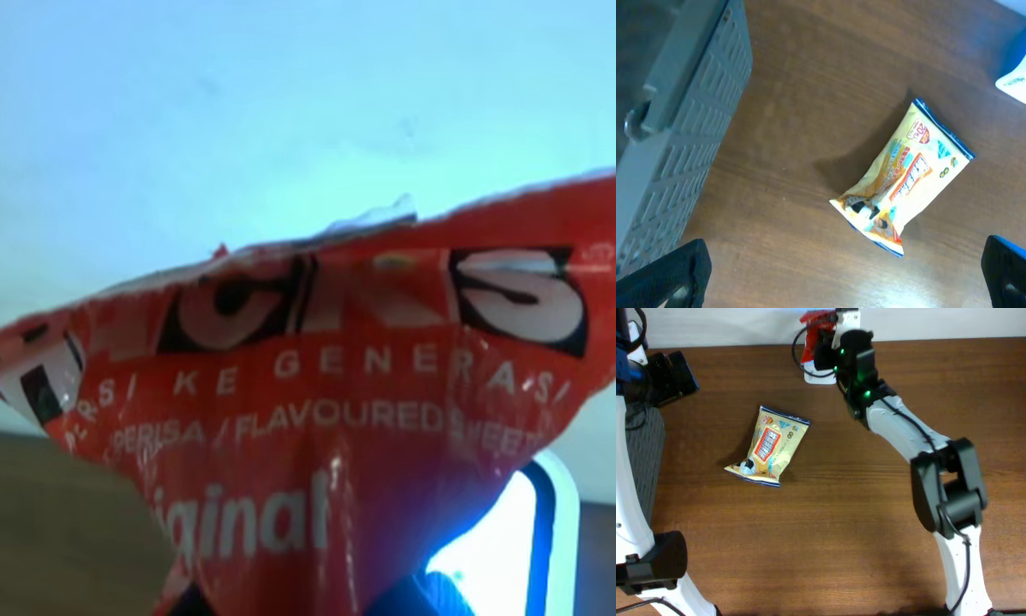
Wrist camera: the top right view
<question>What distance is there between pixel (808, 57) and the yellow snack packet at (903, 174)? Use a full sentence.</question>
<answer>The actual distance between pixel (808, 57) and the yellow snack packet at (903, 174) is close to 22.8 cm.</answer>
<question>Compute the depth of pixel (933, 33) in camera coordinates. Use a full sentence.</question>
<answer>Pixel (933, 33) sits 43.8 cm from the camera.</answer>
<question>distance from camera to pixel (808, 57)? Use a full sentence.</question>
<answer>Relative to the camera, pixel (808, 57) sits at a depth of 42.9 cm.</answer>
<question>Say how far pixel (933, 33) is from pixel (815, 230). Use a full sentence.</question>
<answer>The vector from pixel (933, 33) to pixel (815, 230) has a length of 37.1 cm.</answer>
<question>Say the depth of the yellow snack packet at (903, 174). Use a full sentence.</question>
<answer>The distance between the lens and the yellow snack packet at (903, 174) is 39.9 cm.</answer>
